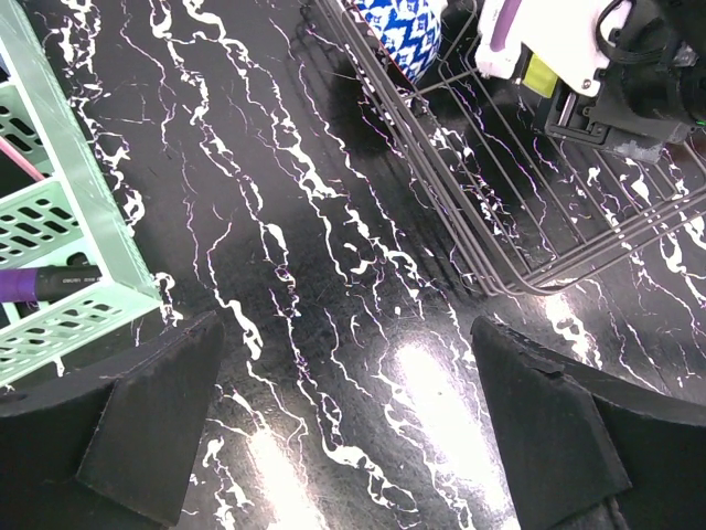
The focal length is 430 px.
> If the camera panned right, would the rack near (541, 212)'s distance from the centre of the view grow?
No
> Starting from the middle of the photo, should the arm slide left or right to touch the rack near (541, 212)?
Right
